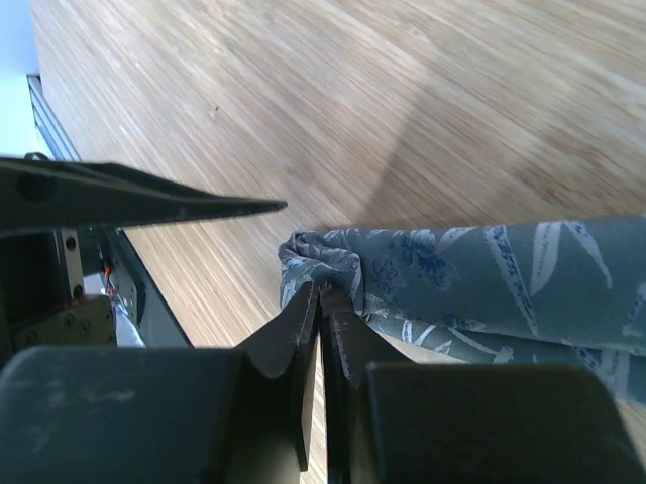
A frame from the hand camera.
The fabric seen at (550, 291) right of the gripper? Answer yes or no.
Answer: yes
